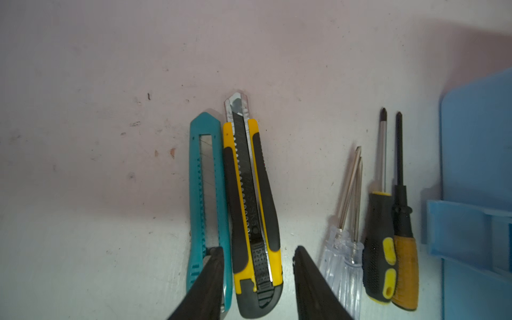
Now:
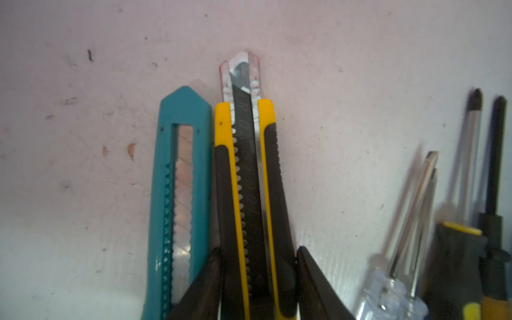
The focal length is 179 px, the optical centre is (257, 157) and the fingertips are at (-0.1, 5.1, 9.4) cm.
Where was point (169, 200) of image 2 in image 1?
[201, 180]
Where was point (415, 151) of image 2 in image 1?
[350, 147]
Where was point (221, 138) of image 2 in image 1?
[227, 143]
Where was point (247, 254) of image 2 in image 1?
[247, 214]
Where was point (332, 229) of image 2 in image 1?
[301, 199]
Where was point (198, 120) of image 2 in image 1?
[213, 131]
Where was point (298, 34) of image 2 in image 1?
[273, 80]
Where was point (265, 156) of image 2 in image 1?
[254, 153]
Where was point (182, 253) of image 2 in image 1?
[211, 215]
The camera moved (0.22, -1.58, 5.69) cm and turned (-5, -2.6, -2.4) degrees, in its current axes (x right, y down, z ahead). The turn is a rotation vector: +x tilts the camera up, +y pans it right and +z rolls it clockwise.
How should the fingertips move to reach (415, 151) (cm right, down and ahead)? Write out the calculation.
Match in image 1: (350, 147)
Lens distortion: small
Without the rotation = (350, 147) rotated by (5, 2.6, 2.4) degrees = (362, 135)
Disparity in x = 362 - 415 = -53 px
Pixels from centre = 362 - 257 = 105 px
Depth = (focal length * move right - pixels from centre * move ahead) / disparity = (179 * 0.22 - 105 * 5.69) / (-53) = (39.38 - 597.45) / (-53) = -558.07 / (-53) = 10.5 cm
Right of the camera = (x - centre x) * depth / focal length = (415 - 257) * 10.5 / 179 = 9.3 cm
Down from the camera = (y - centre y) * depth / focal length = (151 - 157) * 10.5 / 179 = -0.4 cm
From the fingertips = (right, down, depth) - fingertips = (9.3, -0.4, 10.5) - (-0.1, 5.1, 9.4) = (9.4, -5.5, 1.1) cm
Between the fingers? no
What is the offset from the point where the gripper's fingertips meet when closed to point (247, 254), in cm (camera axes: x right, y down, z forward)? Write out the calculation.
Match in image 1: (247, 214)
Lens distortion: small
Without the rotation = (247, 214) rotated by (5, 2.6, 2.4) degrees = (253, 197)
Disparity in y = 197 - 254 = -57 px
Pixels from centre = 197 - 157 = 40 px
Depth = (focal length * move down - pixels from centre * move ahead) / disparity = (179 * (-1.58) - 40 * 5.69) / (-57) = (-282.82 - 227.6) / (-57) = -510.42 / (-57) = 9.0 cm
Right of the camera: about -0.5 cm
Down from the camera: about 4.5 cm
From the fingertips = (right, down, depth) - fingertips = (-0.5, 4.5, 9.0) - (-0.1, 5.1, 9.4) = (-0.4, -0.6, -0.4) cm
Between the fingers? yes
